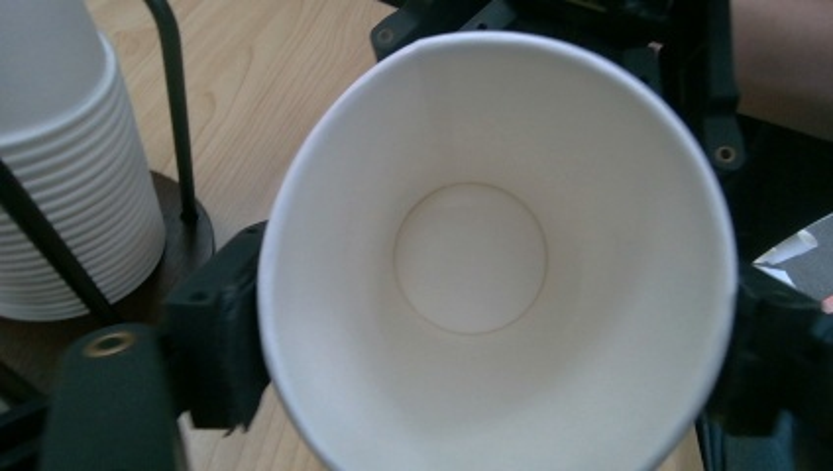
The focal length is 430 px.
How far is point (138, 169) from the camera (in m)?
0.162
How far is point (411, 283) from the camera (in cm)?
12.3
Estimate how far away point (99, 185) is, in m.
0.142
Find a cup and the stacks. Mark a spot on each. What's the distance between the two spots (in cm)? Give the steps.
Cup: pixel (482, 258), depth: about 12.1 cm
Stacks: pixel (69, 197), depth: about 13.5 cm
Gap in the image plane: about 13.0 cm
Depth gap = 13.5 - 12.1 = 1.4 cm
Straight-line distance = sqrt(gap in the image plane^2 + depth gap^2) = sqrt(13.0^2 + 1.4^2) = 13.1 cm
